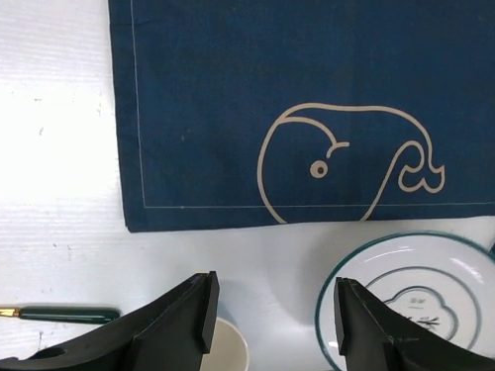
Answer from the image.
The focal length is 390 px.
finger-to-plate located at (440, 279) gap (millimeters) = 252
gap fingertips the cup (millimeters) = 208
